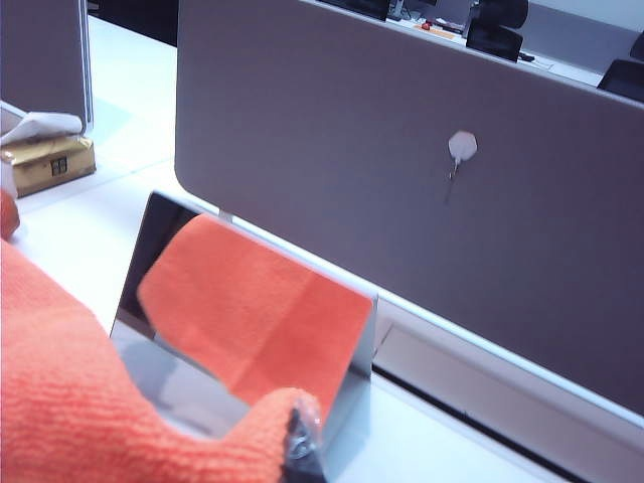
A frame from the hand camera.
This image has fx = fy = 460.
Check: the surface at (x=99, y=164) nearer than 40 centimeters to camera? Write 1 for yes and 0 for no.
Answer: 0
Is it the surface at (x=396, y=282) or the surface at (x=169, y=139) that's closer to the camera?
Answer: The surface at (x=396, y=282) is closer to the camera.
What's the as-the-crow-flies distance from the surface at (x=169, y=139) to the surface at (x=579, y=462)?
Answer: Best guess: 87.4 centimeters.
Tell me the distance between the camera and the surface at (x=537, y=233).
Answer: Its depth is about 51.2 centimeters.
